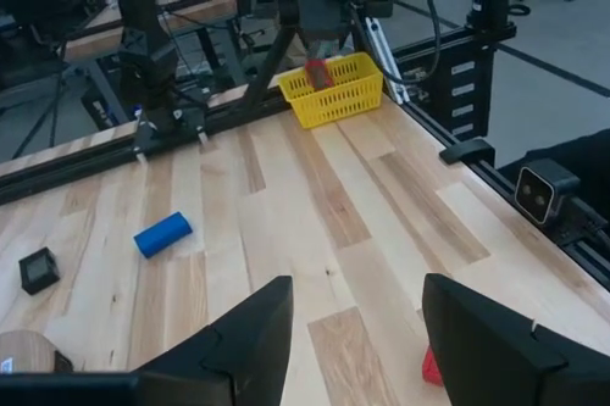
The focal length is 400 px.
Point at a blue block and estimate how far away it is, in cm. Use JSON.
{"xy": [162, 234], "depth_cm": 46.6}
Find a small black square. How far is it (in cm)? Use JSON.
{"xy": [39, 271], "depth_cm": 46.3}
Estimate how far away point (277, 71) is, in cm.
68.6
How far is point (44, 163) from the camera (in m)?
0.718
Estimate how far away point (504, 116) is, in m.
2.173
